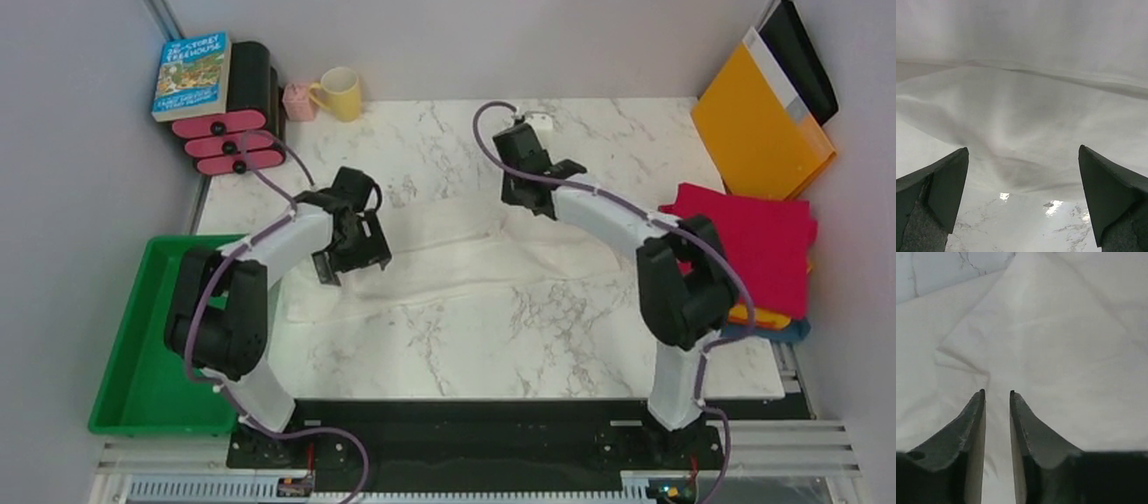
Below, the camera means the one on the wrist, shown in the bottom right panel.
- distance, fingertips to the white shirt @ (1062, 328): 10.4 cm
